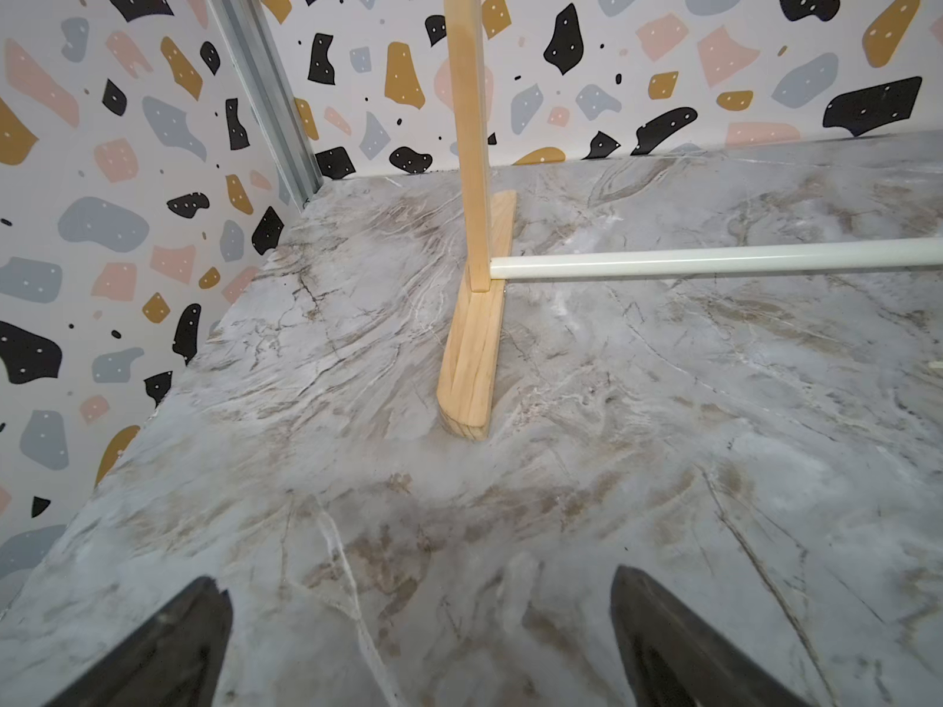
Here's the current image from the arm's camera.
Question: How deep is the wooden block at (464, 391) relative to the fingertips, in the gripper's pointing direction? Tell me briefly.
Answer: 11.9 cm in the pointing direction.

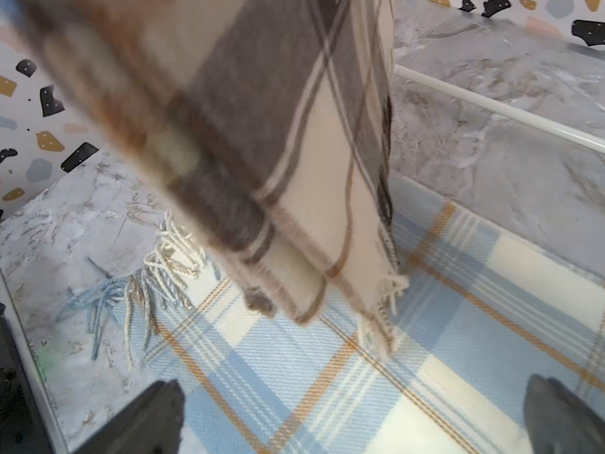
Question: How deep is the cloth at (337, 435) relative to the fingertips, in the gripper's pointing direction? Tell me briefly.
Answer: 12.4 cm in the pointing direction.

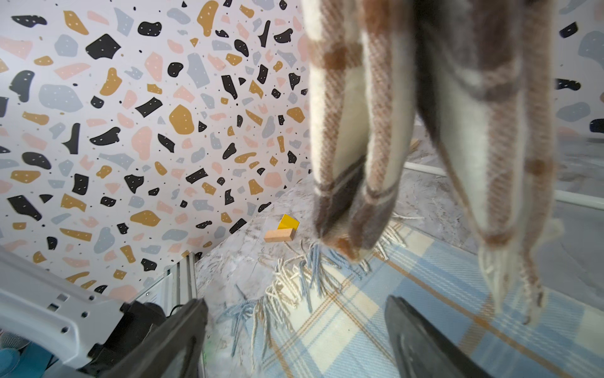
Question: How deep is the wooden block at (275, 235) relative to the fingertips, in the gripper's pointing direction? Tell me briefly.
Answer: 33.6 cm in the pointing direction.

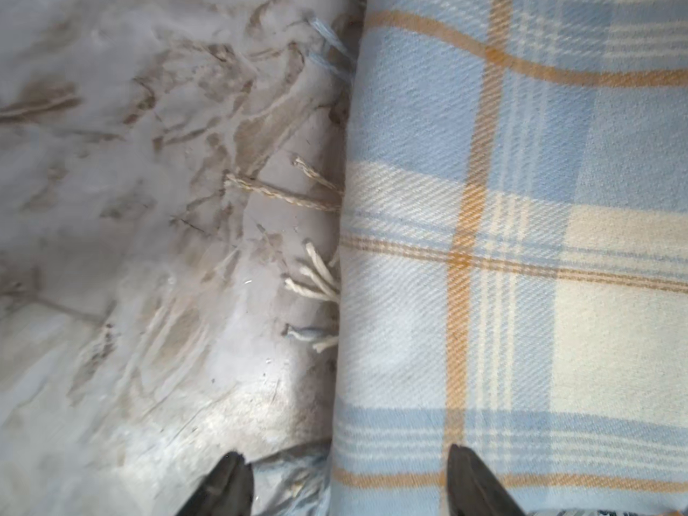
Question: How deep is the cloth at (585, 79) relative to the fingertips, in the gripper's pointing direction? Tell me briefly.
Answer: 12.0 cm in the pointing direction.

